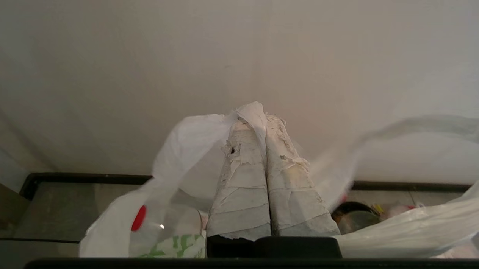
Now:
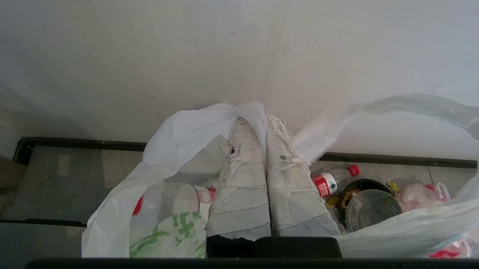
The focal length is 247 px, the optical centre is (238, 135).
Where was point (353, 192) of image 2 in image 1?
[341, 216]
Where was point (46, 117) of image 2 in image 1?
[59, 150]
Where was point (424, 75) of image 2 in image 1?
[378, 99]
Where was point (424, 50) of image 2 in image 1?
[371, 77]
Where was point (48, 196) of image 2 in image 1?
[48, 229]
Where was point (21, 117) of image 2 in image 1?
[36, 150]
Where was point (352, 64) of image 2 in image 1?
[319, 90]
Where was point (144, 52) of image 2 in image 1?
[155, 84]
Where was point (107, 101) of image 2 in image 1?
[117, 131]
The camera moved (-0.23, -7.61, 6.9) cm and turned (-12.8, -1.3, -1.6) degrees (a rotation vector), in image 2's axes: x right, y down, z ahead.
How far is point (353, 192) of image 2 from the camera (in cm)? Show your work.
Match in image 1: (341, 216)
Lens distortion: small
Without the rotation = (341, 216) rotated by (12.8, 1.3, 1.6) degrees = (341, 161)
Disparity in y = 161 - 192 = -31 px
Pixels from centre = 161 - 135 = 26 px
Depth = (focal length * move down - pixels from centre * move ahead) / disparity = (247 * (-7.61) - 26 * 6.9) / (-31) = (-1879.67 - 179.4) / (-31) = -2059.07 / (-31) = 66.4 cm
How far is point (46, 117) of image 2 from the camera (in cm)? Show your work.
Match in image 1: (59, 150)
Lens distortion: small
Without the rotation = (59, 150) rotated by (12.8, 1.3, 1.6) degrees = (65, 90)
Disparity in y = 90 - 117 = -27 px
Pixels from centre = 90 - 135 = -45 px
Depth = (focal length * move down - pixels from centre * move ahead) / disparity = (247 * (-7.61) - (-45) * 6.9) / (-27) = (-1879.67 - (-310.5)) / (-27) = -1569.17 / (-27) = 58.1 cm
